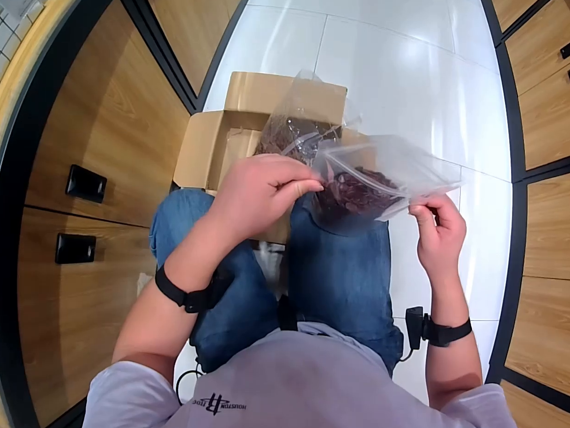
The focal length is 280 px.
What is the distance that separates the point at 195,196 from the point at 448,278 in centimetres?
41.4

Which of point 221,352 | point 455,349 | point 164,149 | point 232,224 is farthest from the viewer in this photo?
point 164,149

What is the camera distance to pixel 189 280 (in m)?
0.32

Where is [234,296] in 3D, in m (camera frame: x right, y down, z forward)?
(-0.091, 0.143, 0.478)

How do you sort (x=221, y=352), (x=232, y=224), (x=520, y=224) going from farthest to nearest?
(x=520, y=224) → (x=221, y=352) → (x=232, y=224)

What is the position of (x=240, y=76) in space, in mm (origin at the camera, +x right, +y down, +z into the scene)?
(-142, -409, 776)

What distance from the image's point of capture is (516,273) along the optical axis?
808 mm

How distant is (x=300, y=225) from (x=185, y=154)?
49.0cm

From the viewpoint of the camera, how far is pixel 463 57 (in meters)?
1.00

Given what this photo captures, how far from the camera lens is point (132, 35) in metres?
0.41

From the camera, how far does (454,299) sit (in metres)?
0.34

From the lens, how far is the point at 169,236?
0.45 meters

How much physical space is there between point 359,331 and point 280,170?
34.2cm

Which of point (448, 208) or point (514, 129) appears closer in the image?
point (448, 208)

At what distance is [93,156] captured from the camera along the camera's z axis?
42.7 centimetres

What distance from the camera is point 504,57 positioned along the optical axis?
0.94 m

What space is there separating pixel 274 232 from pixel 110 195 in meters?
0.44

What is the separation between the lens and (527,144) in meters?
0.80

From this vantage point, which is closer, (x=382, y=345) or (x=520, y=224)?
(x=382, y=345)

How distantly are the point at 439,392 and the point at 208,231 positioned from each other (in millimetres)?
409

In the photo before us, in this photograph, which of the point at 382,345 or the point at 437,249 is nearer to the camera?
the point at 437,249

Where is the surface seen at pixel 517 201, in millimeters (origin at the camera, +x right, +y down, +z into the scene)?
(944, -63, 874)

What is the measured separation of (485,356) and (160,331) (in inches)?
46.99
